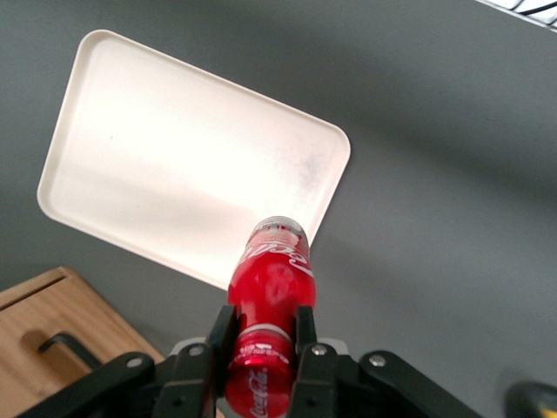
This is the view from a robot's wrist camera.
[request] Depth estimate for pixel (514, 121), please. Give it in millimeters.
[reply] 436 mm
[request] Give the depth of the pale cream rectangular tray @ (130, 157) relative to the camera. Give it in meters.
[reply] 0.458 m
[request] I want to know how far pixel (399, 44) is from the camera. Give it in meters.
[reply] 0.426 m
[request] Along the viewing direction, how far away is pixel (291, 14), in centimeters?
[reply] 42.5 cm
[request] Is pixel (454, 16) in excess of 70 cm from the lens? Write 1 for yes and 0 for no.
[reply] 0
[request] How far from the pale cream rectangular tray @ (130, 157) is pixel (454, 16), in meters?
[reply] 0.461 m
